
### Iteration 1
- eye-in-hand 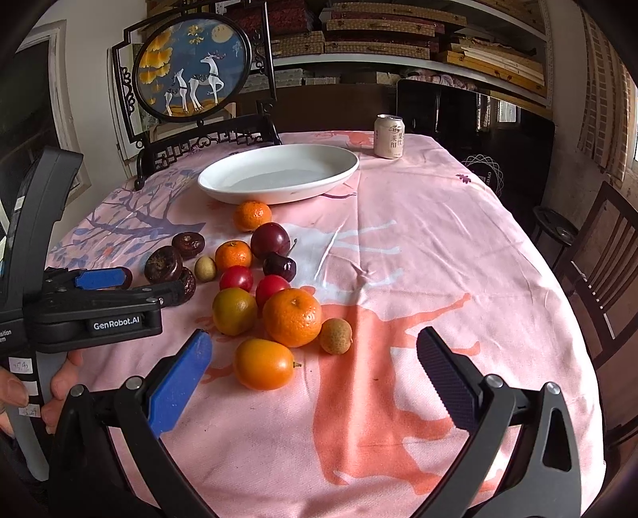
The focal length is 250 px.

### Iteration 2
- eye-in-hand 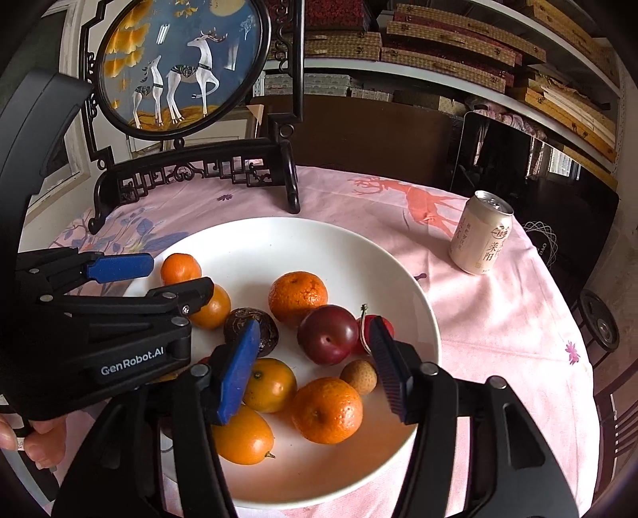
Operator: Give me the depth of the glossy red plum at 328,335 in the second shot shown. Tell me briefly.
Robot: I'd say 144 mm.
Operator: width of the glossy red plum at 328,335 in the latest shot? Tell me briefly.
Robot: I'd say 39 mm.
